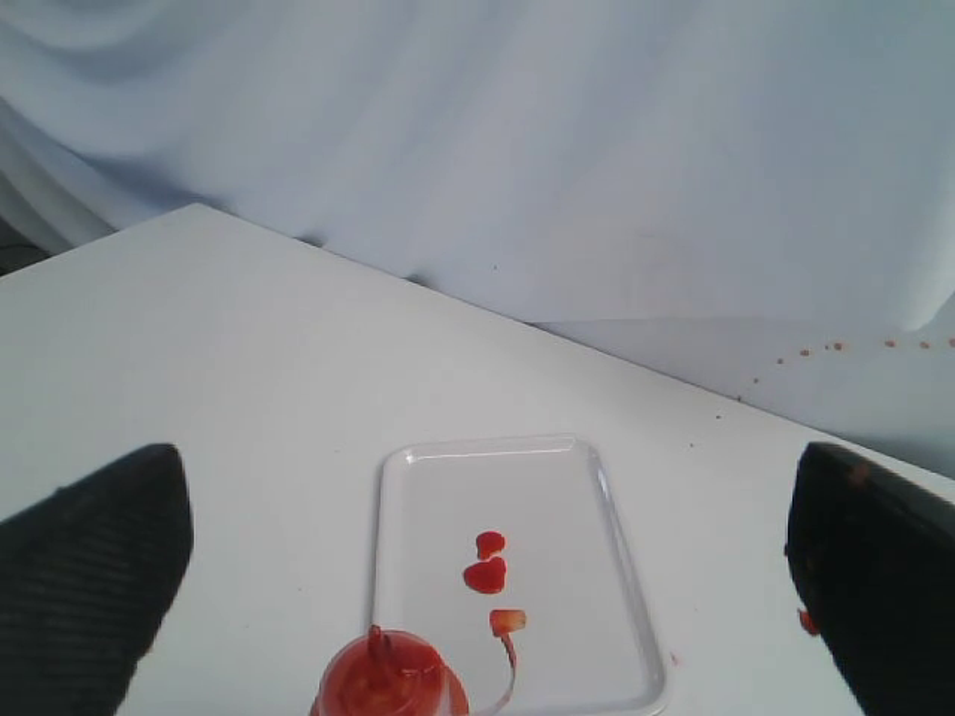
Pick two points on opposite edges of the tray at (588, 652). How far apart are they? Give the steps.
True size ≈ 19.5 cm
Opposite edges: (375, 575), (636, 575)
Size in the image = 636 - 375 = 261 px
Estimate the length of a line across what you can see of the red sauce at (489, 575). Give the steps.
True size ≈ 3.1 cm
Opposite edges: (463, 575), (505, 575)
Size in the image = 505 - 463 = 42 px
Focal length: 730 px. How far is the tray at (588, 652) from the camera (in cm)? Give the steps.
Depth = focal length × true size / size in the image = 730 × 19.5 / 261 = 54.5 cm
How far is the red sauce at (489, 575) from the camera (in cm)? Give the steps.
Depth = focal length × true size / size in the image = 730 × 3.1 / 42 = 53.9 cm
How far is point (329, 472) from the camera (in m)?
0.650
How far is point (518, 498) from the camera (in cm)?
62.0
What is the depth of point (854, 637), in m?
0.103
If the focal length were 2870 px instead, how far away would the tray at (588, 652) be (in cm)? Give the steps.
Depth = focal length × true size / size in the image = 2870 × 19.5 / 261 = 214.4 cm
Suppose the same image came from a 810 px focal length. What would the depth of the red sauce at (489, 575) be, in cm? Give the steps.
Depth = focal length × true size / size in the image = 810 × 3.1 / 42 = 59.8 cm
